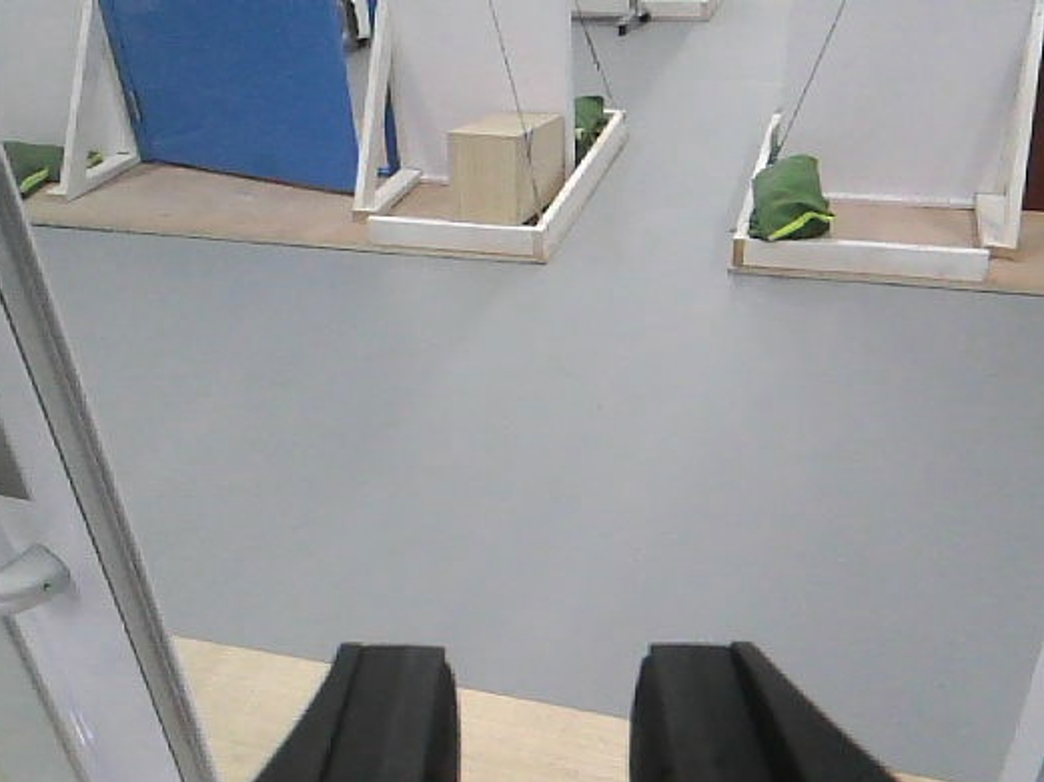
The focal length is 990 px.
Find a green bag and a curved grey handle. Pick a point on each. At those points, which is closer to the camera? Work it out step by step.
Green bag: pixel (792, 209), depth ≈ 249.9 cm
Curved grey handle: pixel (13, 590), depth ≈ 49.8 cm
Compare the depths: 49.8 < 249.9
Closer to the camera: curved grey handle
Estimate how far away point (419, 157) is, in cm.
307.5
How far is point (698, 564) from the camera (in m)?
1.635
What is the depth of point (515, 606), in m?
1.556
